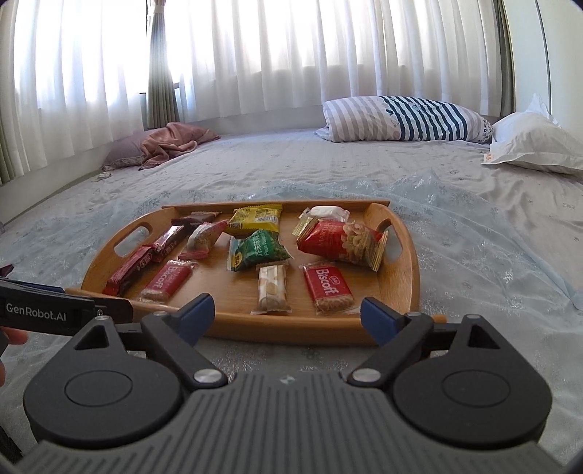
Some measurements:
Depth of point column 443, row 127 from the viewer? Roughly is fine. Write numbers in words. One hundred ten centimetres
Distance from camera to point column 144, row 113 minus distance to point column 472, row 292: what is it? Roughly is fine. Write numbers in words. One hundred twenty-four centimetres
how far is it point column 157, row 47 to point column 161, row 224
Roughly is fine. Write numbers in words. One hundred sixty-seven centimetres
